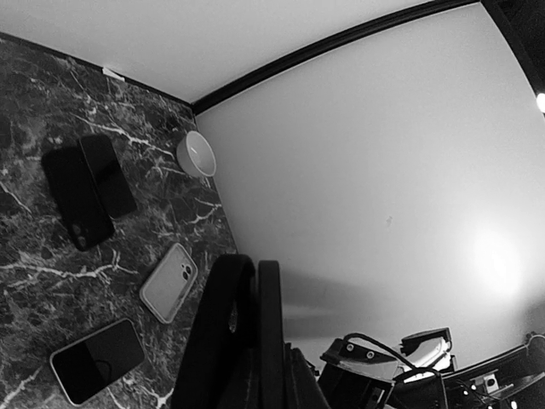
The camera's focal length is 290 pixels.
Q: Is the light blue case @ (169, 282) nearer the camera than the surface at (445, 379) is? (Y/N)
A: Y
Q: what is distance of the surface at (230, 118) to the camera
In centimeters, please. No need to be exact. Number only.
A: 84
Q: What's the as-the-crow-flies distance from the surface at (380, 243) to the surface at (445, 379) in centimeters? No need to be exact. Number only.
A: 47
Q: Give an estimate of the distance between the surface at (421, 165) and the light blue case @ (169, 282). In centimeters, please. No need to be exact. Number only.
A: 63
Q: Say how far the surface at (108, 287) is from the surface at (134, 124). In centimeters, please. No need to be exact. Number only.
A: 33
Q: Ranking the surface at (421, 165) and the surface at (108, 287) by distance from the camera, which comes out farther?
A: surface at (421, 165)
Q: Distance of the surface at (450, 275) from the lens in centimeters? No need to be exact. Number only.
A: 64
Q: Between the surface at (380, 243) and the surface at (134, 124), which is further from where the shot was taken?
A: surface at (380, 243)
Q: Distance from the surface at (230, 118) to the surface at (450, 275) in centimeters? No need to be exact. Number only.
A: 76
